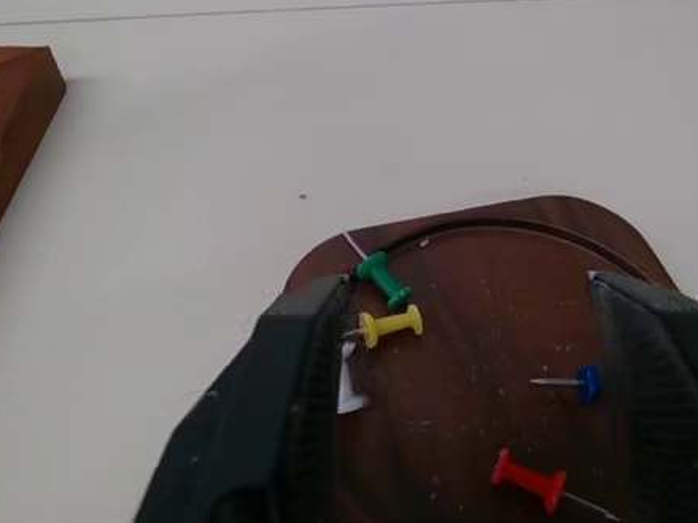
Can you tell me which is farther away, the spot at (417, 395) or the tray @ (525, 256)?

tray @ (525, 256)

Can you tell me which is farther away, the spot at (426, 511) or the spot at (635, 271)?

spot at (635, 271)

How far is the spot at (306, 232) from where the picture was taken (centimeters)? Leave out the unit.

18.0

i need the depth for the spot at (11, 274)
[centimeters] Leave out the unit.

16.5

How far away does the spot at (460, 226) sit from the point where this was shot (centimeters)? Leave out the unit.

16.8

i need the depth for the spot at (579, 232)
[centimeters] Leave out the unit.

16.6

